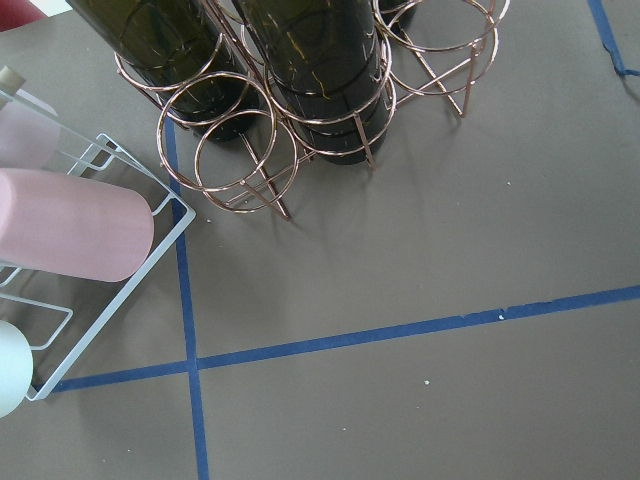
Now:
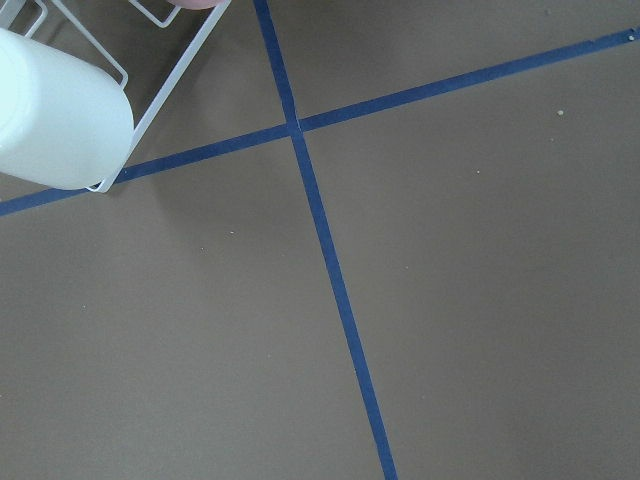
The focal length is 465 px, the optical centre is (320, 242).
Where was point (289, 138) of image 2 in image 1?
[187, 373]
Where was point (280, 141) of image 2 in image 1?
[179, 375]
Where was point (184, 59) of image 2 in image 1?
[115, 301]
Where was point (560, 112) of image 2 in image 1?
[427, 381]
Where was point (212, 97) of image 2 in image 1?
[134, 331]
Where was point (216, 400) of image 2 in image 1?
out of view
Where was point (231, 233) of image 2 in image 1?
[128, 450]
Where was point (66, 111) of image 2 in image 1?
out of view
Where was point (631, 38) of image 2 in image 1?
[501, 317]
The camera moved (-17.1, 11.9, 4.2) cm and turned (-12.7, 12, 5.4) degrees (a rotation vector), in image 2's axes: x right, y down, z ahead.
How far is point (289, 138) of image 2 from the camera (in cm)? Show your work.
Same point in image 1: (187, 373)
Lens distortion: small
With the camera's turn undone = (187, 373) rotated by (12.7, -12, -5.4) degrees = (90, 290)
Parallax in x = 90 - 289 = -199 px
Pixels from centre = 90 - 320 = -230 px
Depth = (focal length × move right - pixels from centre × move ahead) / parallax = (465 × (-17.1) - (-230) × 4.2) / (-199) = (-7951.5 - (-966)) / (-199) = -6985.5 / (-199) = 35.1 cm
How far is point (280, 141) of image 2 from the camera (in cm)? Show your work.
Same point in image 1: (179, 375)
Lens distortion: small
With the camera's turn undone = (179, 375) rotated by (12.7, -12, -5.4) degrees = (82, 293)
Parallax in x = 82 - 280 = -198 px
Pixels from centre = 82 - 320 = -238 px
Depth = (focal length × move right - pixels from centre × move ahead) / parallax = (465 × (-17.1) - (-238) × 4.2) / (-198) = (-7951.5 - (-999.6)) / (-198) = -6951.9 / (-198) = 35.1 cm
